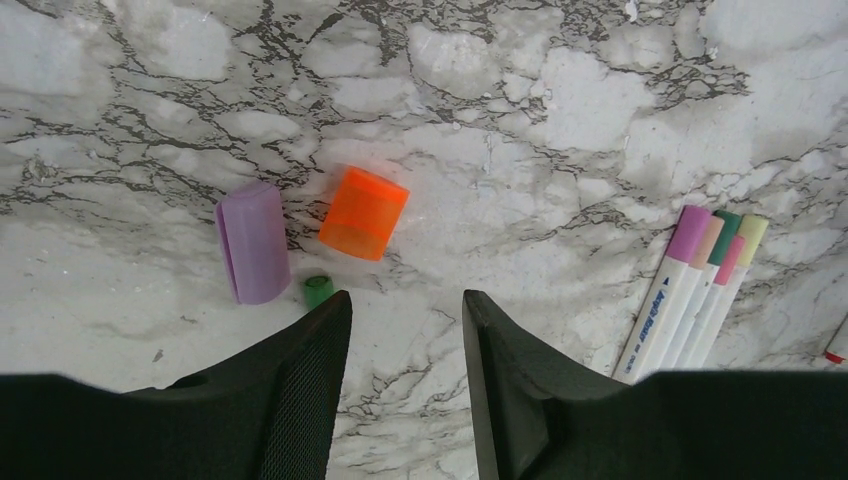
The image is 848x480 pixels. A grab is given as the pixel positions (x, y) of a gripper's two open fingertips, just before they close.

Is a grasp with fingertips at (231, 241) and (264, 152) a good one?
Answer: No

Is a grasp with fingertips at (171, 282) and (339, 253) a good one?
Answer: No

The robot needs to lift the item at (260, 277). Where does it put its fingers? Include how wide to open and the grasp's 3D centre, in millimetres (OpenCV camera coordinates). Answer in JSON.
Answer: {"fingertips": [[230, 151], [273, 308]], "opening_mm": 64, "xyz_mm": [-65, -3, 161]}

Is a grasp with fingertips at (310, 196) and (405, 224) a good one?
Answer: Yes

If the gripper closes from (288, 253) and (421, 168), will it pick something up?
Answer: No

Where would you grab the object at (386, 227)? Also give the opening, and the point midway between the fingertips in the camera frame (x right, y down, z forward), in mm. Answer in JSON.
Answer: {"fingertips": [[315, 182], [403, 232]], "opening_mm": 42, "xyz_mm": [-26, -15, 173]}

